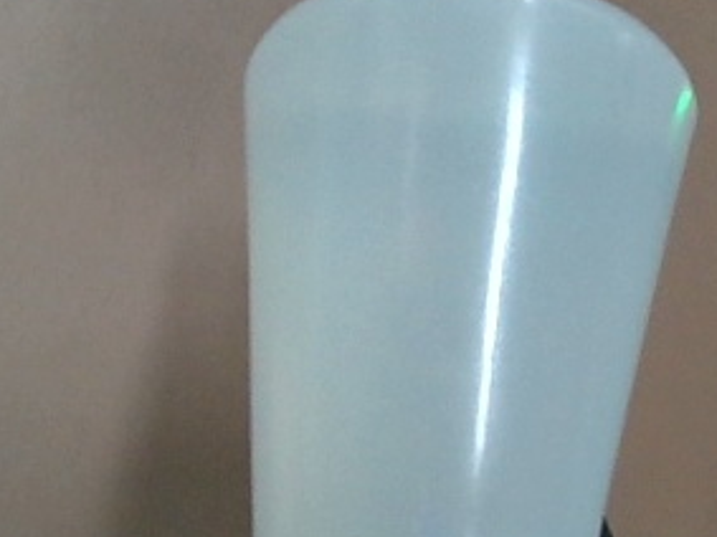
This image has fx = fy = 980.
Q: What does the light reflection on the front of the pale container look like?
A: A long, thin white streak
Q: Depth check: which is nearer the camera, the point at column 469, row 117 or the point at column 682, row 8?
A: the point at column 469, row 117
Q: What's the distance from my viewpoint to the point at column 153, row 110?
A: 29.0 cm
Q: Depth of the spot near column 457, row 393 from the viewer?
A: 10.8 cm
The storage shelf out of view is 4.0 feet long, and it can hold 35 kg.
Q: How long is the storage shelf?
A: The storage shelf is 4.0 feet long.
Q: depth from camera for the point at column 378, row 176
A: 10.5 cm
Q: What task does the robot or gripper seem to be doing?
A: It may be reaching for or handling a pale plastic container, but the exact task isn't clear.
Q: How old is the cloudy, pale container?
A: I can't tell its age from the photo.
